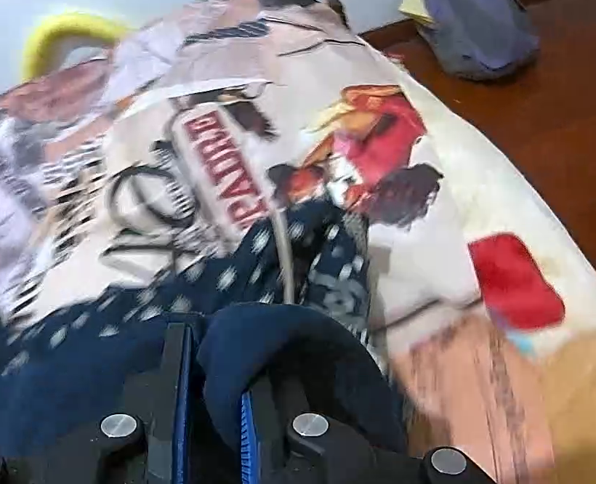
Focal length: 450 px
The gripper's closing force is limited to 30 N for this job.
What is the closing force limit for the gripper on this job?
The gripper's closing force is limited to 30 N.

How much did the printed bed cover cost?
Can't tell from a photo.

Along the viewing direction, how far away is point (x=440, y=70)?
46.5in

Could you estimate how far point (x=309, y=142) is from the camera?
16.0in

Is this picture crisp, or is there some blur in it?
The picture is noticeably blurry, as if the camera was moving.

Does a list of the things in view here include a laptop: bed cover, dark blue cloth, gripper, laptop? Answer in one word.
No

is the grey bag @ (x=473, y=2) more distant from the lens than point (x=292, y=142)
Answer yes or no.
Yes

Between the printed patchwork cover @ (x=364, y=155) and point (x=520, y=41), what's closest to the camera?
The printed patchwork cover @ (x=364, y=155)

